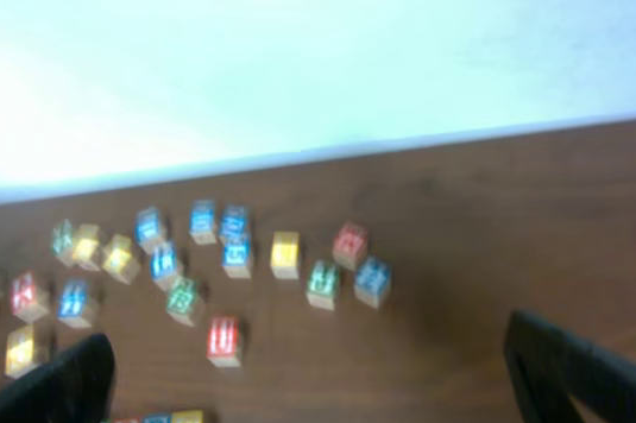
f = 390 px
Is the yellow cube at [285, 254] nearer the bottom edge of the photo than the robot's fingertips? no
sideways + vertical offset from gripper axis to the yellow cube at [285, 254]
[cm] left by 1.5 centimetres; down by 16.4 centimetres
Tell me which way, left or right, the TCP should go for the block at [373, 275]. right
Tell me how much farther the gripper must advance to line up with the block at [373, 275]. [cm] 28.3 centimetres
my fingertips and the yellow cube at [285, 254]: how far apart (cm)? 36.3 centimetres
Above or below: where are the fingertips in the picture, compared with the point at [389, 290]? below
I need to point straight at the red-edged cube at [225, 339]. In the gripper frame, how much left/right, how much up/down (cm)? left by 7.7 centimetres; down by 21.7 centimetres
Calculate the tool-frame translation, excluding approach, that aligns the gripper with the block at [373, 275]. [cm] right by 8.2 centimetres; down by 16.6 centimetres
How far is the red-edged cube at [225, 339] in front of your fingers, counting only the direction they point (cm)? 23.9 centimetres
